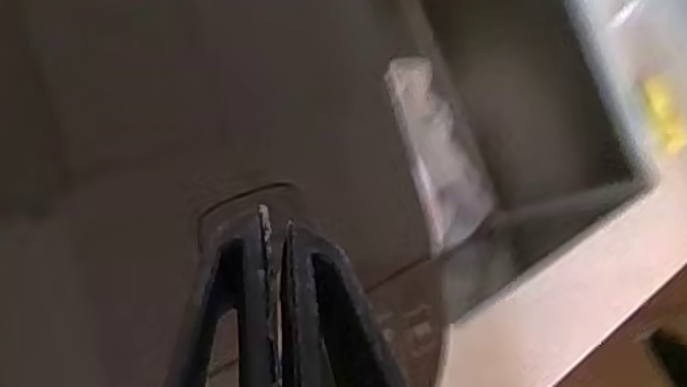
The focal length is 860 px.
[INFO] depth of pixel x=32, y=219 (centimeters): 24.0
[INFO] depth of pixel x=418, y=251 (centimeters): 36.0
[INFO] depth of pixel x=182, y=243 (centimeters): 27.2
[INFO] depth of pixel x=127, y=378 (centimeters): 24.9
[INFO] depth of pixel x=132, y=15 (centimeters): 27.4
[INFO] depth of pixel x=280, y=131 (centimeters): 31.2
